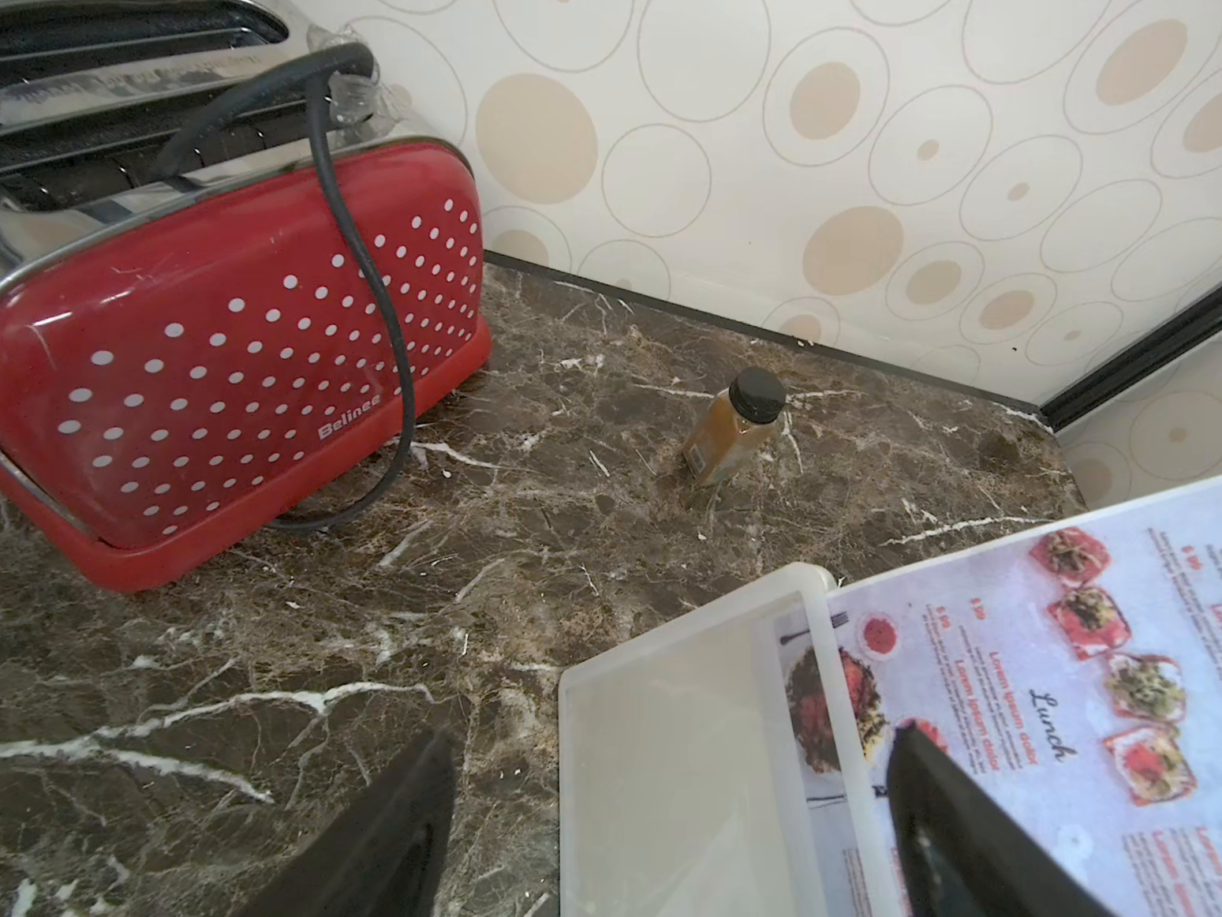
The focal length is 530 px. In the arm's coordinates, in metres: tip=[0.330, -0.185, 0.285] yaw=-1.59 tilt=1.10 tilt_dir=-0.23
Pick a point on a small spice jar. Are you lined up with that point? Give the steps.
Small spice jar: pixel (740, 423)
Spot straight below the gripper: (493, 817)
Gap right in the picture ≈ 0.131 m
Gap up in the picture ≈ 0.238 m
Picture right, in the arm's axes = (cos(yaw), sin(yaw)) = (cos(-1.59), sin(-1.59)) = (-0.019, -1.000)
Picture up, in the arm's axes = (-sin(yaw), cos(yaw)) = (1.000, -0.019)
Move = gap right × picture right + gap up × picture up = 0.131 × (-0.019, -1.000) + 0.238 × (1.000, -0.019) = (0.236, -0.136) m
Goal = tip + move = (0.330, -0.185) + (0.236, -0.136) = (0.566, -0.321) m
Length of the move = √(0.236² + (-0.136)²) = 0.272 m
Lined up (within 0.02 m)? 0.272 ≥ 0.02, so no
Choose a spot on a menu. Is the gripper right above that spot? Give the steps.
Menu: pixel (1129, 660)
Spot straight below the gripper: (493, 817)
Gap right in the picture ≈ 0.132 m
Gap up in the picture ≈ 0.027 m
Picture right, in the arm's axes = (cos(yaw), sin(yaw)) = (cos(-1.59), sin(-1.59)) = (-0.019, -1.000)
Picture up, in the arm's axes = (-sin(yaw), cos(yaw)) = (1.000, -0.019)
Move = gap right × picture right + gap up × picture up = 0.132 × (-0.019, -1.000) + 0.027 × (1.000, -0.019) = (0.024, -0.133) m
Goal = tip + move = (0.330, -0.185) + (0.024, -0.133) = (0.354, -0.318) m
Length of the move = √(0.024² + (-0.133)²) = 0.135 m
Lined up (within 0.02 m)? 0.135 ≥ 0.02, so no
